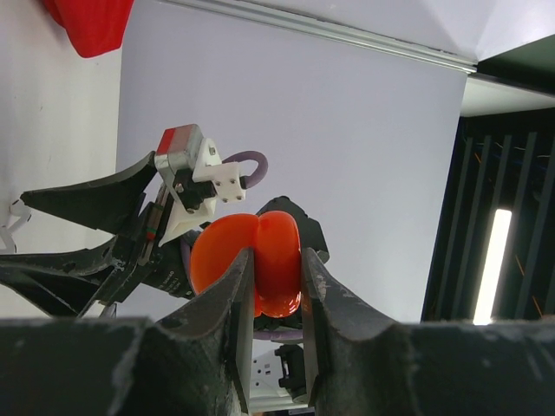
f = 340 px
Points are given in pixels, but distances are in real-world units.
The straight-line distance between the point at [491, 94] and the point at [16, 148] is 75.3 inches.
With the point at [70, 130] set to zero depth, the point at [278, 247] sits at -11.1 inches.
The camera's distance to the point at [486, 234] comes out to 88.4 inches.
